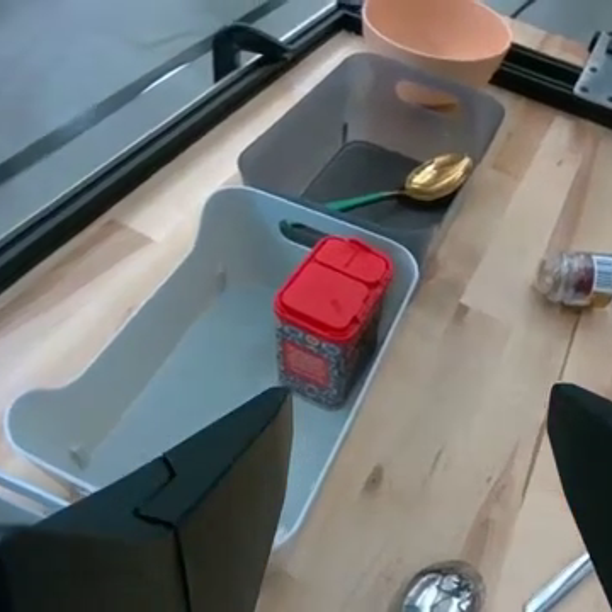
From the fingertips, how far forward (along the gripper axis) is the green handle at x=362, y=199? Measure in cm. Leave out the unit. 35.0
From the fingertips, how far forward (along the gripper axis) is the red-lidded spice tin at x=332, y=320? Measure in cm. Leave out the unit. 16.8
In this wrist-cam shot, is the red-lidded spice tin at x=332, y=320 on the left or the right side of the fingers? left
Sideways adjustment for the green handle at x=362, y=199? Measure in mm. 20 to the left
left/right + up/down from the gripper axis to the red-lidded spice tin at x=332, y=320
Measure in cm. 3.2 to the left / 4.6 down
